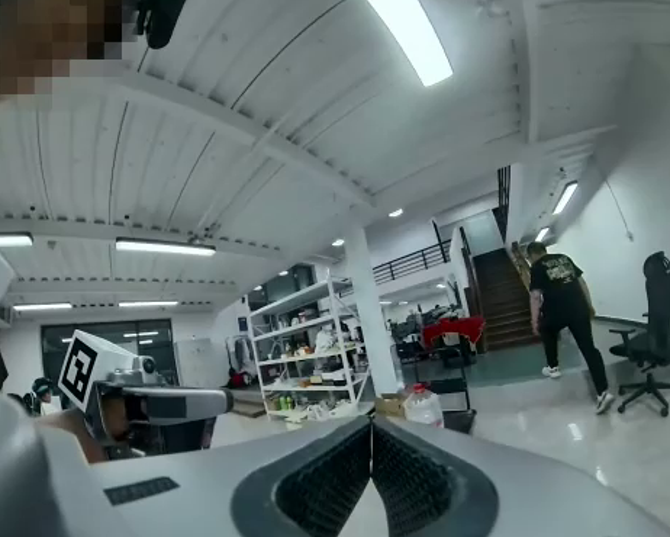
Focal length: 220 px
- Ranking the spot at (280, 257) and the jug at (422, 407) by distance from the camera, which comes out farther?
[A] the jug at (422, 407)
[B] the spot at (280, 257)
- B
- how far away is the spot at (498, 434) from the camera in this shot
[A] 1.19 meters
[B] 2.15 meters
- A
- Along the optical axis, what's the offset from the spot at (228, 260) to the spot at (232, 357)?
[A] 0.94 meters
[B] 1.98 meters
- B
- Given the spot at (499, 386) and the spot at (390, 176), return the one closer to the camera.
[A] the spot at (390, 176)
[B] the spot at (499, 386)
- B
- If I'm looking through this camera, how far away is the spot at (505, 362)?
[A] 2.33 meters
[B] 1.59 meters
- A
